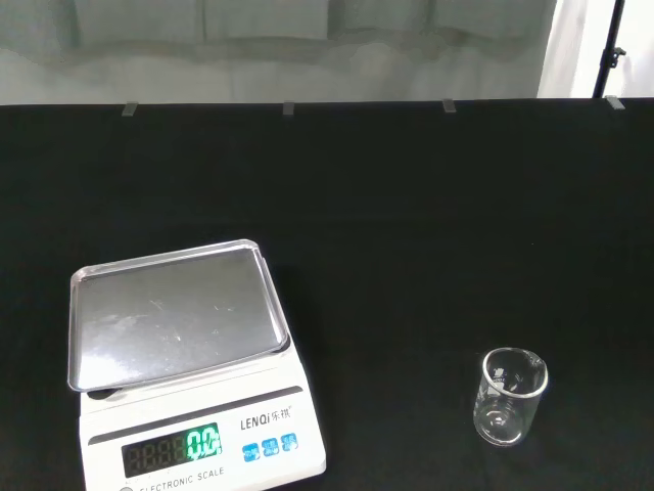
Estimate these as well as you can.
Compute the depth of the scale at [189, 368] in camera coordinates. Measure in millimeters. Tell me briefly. Depth: 537 millimetres.
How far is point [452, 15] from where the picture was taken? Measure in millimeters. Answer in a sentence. The camera is 1118 millimetres from point [452, 15].
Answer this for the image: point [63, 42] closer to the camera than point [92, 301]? Nope
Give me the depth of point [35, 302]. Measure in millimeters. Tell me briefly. 687 millimetres from the camera.
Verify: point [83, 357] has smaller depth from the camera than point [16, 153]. Yep
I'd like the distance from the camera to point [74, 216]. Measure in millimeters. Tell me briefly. Around 805 millimetres.
